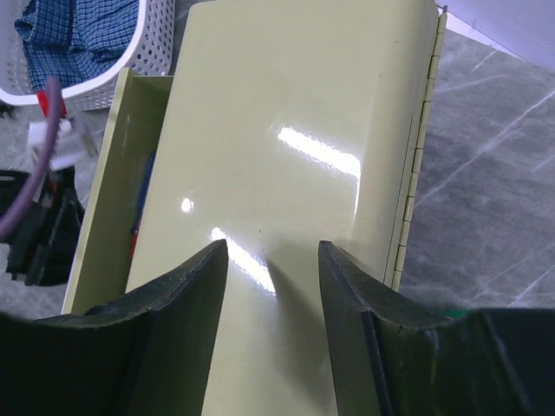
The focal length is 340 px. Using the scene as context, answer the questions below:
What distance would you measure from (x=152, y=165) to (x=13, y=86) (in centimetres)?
27.2

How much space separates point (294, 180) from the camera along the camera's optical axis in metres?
0.165

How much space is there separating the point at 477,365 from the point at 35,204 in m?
0.352

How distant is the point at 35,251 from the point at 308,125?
11.51 inches

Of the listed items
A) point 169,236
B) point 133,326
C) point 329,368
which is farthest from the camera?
point 169,236

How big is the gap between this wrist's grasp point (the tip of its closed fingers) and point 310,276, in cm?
2.3

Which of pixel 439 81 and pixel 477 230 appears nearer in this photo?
pixel 477 230

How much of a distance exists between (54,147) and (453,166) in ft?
1.130

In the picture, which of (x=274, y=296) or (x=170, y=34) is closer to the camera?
(x=274, y=296)

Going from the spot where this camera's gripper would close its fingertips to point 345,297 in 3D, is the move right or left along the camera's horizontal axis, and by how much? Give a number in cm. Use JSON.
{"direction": "right", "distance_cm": 2.1}

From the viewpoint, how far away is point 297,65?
173 mm

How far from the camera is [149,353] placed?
6.7 cm

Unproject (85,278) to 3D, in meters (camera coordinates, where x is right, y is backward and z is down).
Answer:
(-0.167, -0.283, 0.061)

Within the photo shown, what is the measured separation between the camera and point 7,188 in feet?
0.984

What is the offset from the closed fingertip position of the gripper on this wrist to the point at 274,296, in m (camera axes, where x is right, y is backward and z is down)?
(0.001, -0.012, 0.024)

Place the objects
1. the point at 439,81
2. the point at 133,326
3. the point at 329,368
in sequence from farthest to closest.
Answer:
the point at 439,81
the point at 329,368
the point at 133,326

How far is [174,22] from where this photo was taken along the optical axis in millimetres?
452

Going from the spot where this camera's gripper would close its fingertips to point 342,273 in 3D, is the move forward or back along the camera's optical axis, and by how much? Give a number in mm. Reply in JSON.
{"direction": "back", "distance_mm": 46}

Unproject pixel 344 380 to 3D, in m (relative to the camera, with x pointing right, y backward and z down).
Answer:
(0.015, -0.087, 0.045)

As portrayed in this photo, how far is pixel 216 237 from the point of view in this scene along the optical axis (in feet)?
0.591

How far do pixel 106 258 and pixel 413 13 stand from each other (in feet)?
0.958

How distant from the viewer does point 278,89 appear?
17.5 cm

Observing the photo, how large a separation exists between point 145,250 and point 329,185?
118 mm

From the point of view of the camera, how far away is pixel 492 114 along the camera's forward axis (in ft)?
1.055

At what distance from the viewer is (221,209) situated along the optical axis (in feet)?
0.595

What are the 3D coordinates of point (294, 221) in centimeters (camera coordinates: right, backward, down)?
(0.5, -16.2, 0.7)

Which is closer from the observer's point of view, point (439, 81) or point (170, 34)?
point (439, 81)
